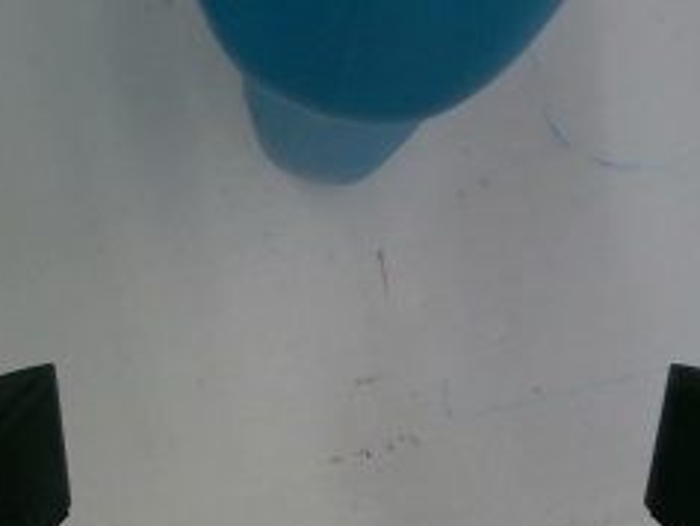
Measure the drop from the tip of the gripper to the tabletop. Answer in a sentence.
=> The tool tip's height over the tabletop is 0.118 m.
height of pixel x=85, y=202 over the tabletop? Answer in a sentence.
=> Relative to the tabletop, the height of pixel x=85, y=202 is 0.000 m.
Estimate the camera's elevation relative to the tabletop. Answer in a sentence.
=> The camera is 0.227 m above the tabletop.
